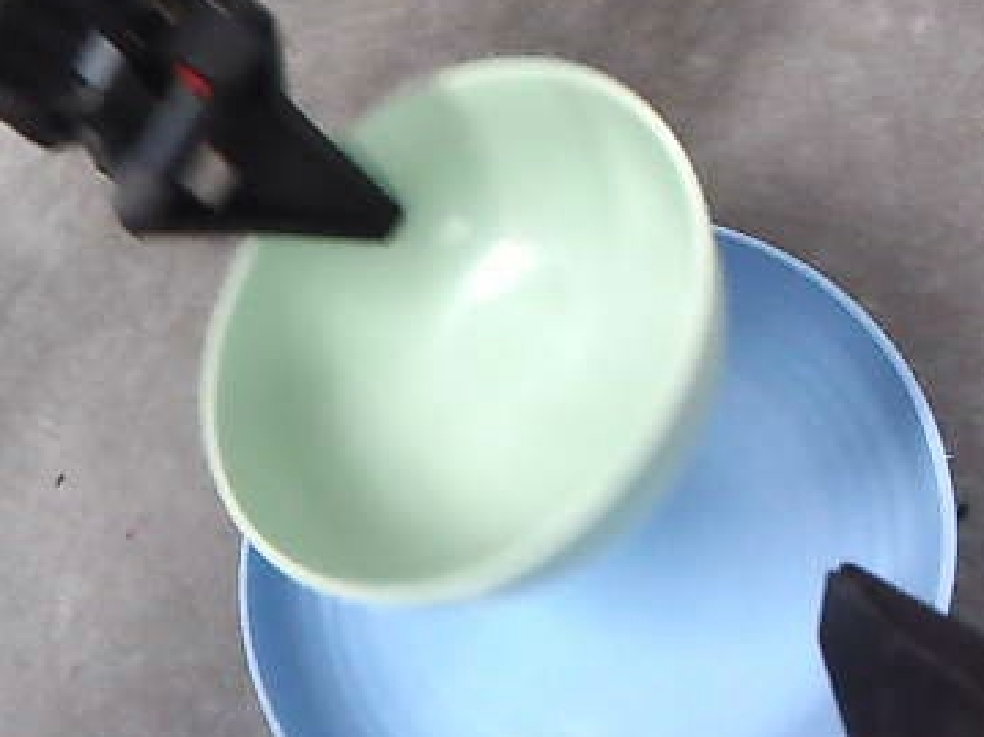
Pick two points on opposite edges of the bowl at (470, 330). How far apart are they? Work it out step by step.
Actual size ≈ 14.2 cm
Edge pixels: (278, 559), (662, 124)
Apparent size = √((662 − 278)² + (559 − 124)²) = 580 px
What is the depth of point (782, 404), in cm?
35.3
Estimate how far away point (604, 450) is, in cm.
31.0
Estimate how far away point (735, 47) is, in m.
0.425
